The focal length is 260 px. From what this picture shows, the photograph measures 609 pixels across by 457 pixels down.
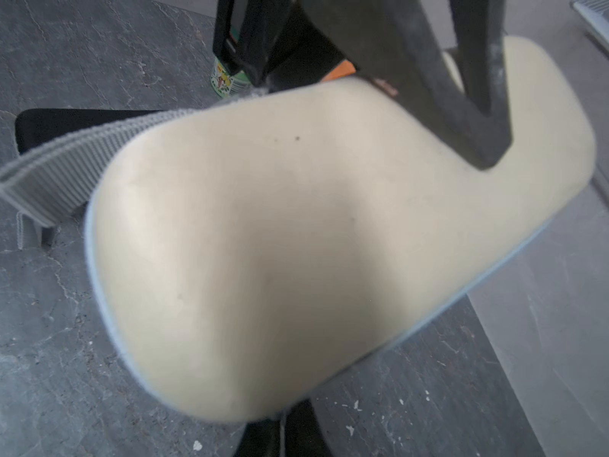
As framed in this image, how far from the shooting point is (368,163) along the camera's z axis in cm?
7.4

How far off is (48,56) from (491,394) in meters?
0.74

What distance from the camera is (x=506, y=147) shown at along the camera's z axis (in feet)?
0.30

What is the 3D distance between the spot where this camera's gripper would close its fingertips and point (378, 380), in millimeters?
286

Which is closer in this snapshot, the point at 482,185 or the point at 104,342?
the point at 482,185

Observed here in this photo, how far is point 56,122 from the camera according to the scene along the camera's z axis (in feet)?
0.65

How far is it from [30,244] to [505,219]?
0.32 m

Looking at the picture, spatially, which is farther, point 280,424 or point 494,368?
point 494,368

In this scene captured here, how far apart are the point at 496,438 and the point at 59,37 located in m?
0.76

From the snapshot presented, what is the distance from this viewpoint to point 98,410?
0.608 feet

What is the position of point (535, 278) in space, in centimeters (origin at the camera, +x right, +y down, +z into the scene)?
(37.4, 7.7, 44.8)

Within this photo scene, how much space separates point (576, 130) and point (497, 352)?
501mm

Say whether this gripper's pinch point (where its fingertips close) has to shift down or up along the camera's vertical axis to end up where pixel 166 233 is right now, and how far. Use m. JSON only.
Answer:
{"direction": "up", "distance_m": 0.050}

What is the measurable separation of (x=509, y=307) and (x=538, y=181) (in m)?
0.48

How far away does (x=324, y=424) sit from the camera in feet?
0.90

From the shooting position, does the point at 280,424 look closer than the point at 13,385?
Yes

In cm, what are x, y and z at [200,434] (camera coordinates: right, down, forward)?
(-9.1, 16.7, 21.4)

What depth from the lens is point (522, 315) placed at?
1.533 ft

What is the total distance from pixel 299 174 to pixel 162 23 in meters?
0.44

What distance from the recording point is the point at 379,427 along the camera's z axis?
0.31 metres

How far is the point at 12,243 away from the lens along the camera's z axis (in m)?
0.19

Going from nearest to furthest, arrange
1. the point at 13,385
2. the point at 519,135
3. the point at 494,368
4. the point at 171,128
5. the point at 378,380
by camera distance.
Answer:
the point at 171,128 → the point at 519,135 → the point at 13,385 → the point at 378,380 → the point at 494,368

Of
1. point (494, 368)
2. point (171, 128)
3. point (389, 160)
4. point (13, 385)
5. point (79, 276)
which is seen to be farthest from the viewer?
point (494, 368)

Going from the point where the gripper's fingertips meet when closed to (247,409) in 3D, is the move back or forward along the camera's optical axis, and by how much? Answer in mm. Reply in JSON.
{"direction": "back", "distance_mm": 42}

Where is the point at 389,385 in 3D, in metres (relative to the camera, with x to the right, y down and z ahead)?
(0.107, 0.189, 0.337)

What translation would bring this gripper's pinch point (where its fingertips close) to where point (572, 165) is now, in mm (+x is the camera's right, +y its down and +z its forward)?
(115, -74, 18)

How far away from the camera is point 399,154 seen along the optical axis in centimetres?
7.8
